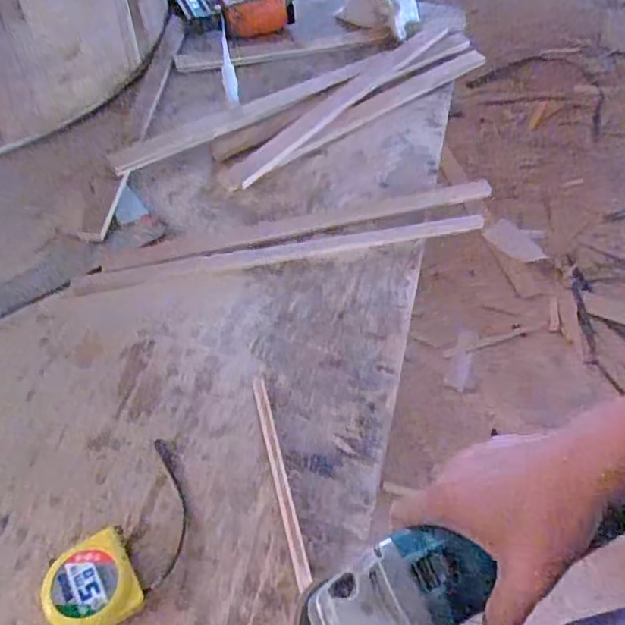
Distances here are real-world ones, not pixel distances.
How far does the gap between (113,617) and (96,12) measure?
70.4 centimetres

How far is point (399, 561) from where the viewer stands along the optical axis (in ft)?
1.180

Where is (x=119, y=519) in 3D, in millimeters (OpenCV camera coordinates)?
(-168, 181, 507)

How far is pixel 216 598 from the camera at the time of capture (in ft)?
1.555

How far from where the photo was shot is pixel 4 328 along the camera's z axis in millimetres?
614

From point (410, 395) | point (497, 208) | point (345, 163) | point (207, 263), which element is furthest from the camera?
point (497, 208)

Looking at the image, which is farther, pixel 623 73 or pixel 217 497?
pixel 623 73

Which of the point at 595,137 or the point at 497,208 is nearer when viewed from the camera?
the point at 497,208

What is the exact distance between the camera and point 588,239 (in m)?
1.889

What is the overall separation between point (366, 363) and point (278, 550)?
203mm

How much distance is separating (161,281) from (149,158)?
193mm

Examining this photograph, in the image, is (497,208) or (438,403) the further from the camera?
(497,208)

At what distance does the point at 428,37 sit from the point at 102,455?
791 mm

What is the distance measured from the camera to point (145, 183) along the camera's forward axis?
72.3 centimetres

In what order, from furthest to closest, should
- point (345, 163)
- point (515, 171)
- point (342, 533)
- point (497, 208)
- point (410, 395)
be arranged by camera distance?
point (515, 171) → point (497, 208) → point (410, 395) → point (345, 163) → point (342, 533)

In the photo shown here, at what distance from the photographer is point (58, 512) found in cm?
51.6

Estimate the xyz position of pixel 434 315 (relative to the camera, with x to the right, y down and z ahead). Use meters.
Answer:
(0.355, 0.010, 1.685)

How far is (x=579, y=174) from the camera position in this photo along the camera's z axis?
2.116m

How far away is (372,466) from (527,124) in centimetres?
212.8

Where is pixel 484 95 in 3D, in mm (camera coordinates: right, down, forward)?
(668, -845, 2263)

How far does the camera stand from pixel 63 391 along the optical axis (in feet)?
1.912

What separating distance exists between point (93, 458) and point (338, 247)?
1.129ft

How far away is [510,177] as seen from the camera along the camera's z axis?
6.969 feet
